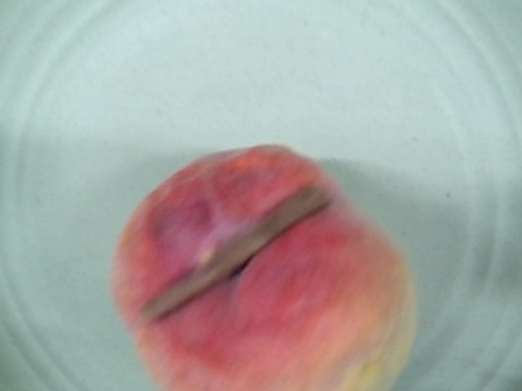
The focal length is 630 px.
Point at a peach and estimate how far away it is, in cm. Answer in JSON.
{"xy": [285, 349], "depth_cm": 16.4}
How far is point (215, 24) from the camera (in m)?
0.20
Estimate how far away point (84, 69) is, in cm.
20.5
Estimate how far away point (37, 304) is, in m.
0.22
